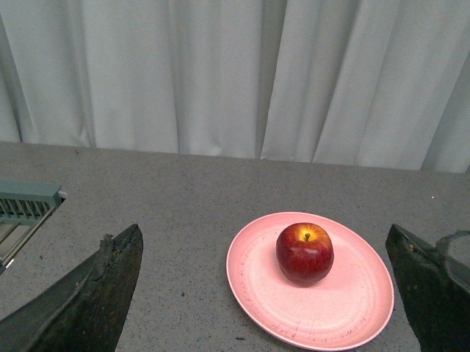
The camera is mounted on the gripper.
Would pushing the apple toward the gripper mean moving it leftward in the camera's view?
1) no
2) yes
2) yes
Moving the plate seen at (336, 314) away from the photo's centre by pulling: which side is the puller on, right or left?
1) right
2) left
1) right
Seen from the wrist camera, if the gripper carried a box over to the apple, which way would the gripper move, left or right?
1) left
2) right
2) right
